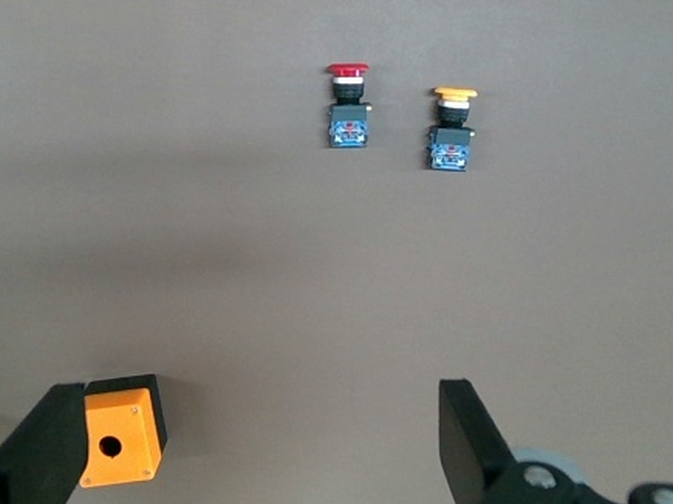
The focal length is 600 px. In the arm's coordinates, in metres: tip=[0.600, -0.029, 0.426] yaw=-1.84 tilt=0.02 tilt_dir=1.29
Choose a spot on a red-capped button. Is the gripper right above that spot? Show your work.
Red-capped button: pixel (345, 104)
Going straight down, the gripper lands at: (297, 183)
Error right in the image: about 0.047 m
Error up in the image: about 0.077 m
Image right, in the arm's axes = (cos(yaw), sin(yaw)) = (cos(-1.84), sin(-1.84)) = (-0.266, -0.964)
Image up, in the arm's axes = (-sin(yaw), cos(yaw)) = (0.964, -0.266)
Move = error right * image right + error up * image up = 0.047 * (-0.266, -0.964) + 0.077 * (0.964, -0.266) = (0.062, -0.066) m
Goal = tip + move = (0.600, -0.029) + (0.062, -0.066) = (0.662, -0.095) m
Length of the move = sqrt(0.062^2 + (-0.066)^2) = 0.091 m
Lined up (within 0.02 m)? 0.091 >= 0.02, so no
